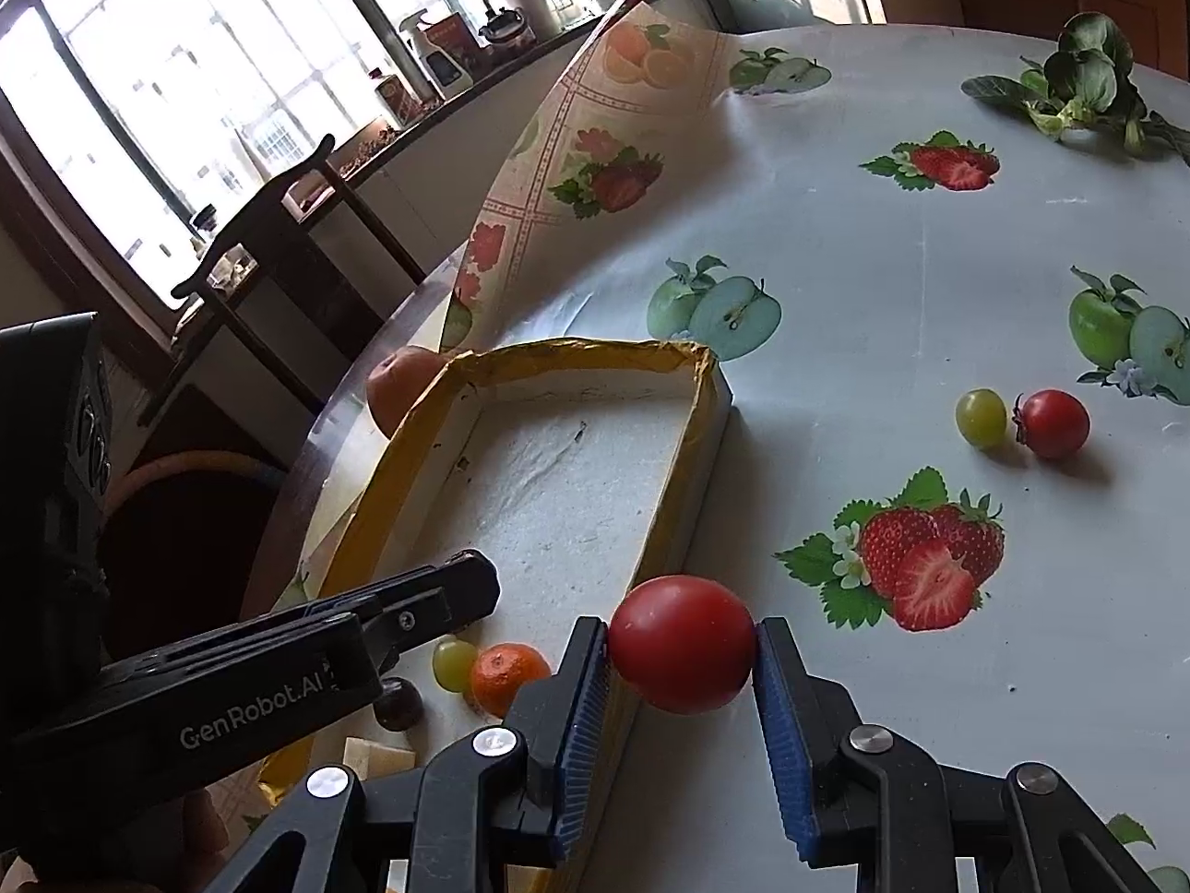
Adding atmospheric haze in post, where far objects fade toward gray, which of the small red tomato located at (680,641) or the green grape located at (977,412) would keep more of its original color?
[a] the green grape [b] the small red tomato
b
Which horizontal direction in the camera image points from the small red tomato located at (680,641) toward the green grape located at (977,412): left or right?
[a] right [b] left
a
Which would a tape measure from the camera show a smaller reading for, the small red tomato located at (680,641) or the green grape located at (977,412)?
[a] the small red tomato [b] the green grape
a
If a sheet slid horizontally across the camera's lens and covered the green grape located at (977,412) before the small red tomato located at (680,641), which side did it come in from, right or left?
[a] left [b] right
b
